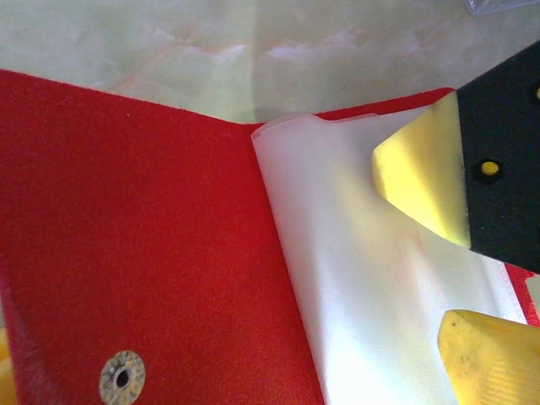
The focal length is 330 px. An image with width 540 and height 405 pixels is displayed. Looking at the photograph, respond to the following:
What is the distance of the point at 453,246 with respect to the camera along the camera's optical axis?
4.48 inches

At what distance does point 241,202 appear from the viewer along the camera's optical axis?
9.9 cm

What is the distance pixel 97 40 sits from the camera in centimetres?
10.8

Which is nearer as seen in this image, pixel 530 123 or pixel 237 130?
pixel 530 123

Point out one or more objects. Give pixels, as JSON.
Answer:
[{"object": "red cover", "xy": [127, 235]}]

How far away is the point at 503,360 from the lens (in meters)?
0.070

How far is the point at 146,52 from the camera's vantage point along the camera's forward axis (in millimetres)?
111

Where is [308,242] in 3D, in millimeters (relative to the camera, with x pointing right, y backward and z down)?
(12, -105, 13)

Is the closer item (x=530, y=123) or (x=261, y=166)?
(x=530, y=123)

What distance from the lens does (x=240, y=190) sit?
10.1 centimetres

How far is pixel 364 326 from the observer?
10.4 centimetres

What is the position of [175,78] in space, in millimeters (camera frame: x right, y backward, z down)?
(-32, -112, -42)

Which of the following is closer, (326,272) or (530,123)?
(530,123)

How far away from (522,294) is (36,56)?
7.23 inches

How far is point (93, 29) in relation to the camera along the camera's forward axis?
108 millimetres

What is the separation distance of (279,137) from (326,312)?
2.28 inches

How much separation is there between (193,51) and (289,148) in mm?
49

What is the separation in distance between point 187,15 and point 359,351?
127 mm
